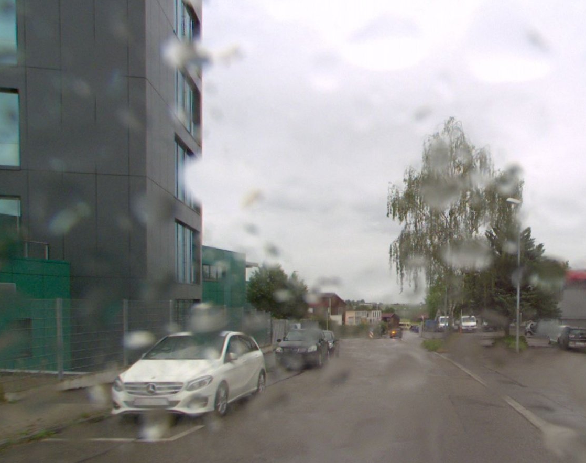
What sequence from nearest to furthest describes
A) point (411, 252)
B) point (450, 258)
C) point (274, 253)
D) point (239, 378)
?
point (239, 378)
point (450, 258)
point (411, 252)
point (274, 253)

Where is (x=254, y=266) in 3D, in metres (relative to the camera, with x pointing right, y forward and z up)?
(-3.97, 63.04, -4.22)

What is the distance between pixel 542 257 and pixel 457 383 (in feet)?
70.1

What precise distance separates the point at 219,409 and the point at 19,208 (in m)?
17.7

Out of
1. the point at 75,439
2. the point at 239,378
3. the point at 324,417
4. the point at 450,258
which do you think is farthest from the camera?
the point at 450,258

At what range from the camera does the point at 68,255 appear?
2397cm

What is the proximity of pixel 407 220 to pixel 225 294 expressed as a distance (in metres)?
26.3

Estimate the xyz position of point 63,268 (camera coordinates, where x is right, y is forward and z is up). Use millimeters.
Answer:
(-8825, 23642, -1711)

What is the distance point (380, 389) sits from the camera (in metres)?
12.4

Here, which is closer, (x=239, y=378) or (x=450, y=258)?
(x=239, y=378)

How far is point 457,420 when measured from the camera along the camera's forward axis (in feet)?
24.8

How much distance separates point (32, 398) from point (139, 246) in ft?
40.0

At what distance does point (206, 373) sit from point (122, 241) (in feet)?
50.9

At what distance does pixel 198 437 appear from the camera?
871 cm

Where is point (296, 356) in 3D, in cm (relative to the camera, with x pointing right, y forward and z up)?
(20, 1998, -480)

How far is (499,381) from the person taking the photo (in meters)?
12.7

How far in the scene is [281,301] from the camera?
52111mm

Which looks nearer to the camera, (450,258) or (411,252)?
(450,258)

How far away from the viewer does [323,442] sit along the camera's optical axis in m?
6.69

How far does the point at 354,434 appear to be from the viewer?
7023 mm

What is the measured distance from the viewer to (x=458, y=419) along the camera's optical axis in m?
7.92

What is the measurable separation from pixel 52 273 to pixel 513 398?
1927cm

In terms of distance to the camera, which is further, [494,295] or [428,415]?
[494,295]
